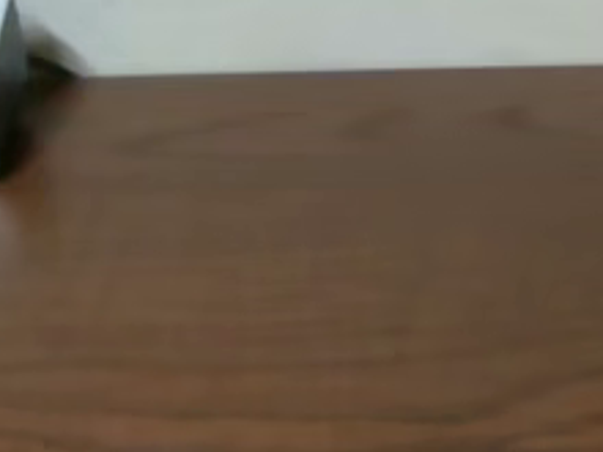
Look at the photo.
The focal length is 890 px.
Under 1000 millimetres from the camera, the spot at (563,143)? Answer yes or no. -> Yes
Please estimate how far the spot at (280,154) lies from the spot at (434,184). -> 99 millimetres
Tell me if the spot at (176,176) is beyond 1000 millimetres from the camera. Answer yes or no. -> No
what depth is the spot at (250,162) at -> 528 millimetres
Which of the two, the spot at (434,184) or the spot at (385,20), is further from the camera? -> The spot at (385,20)
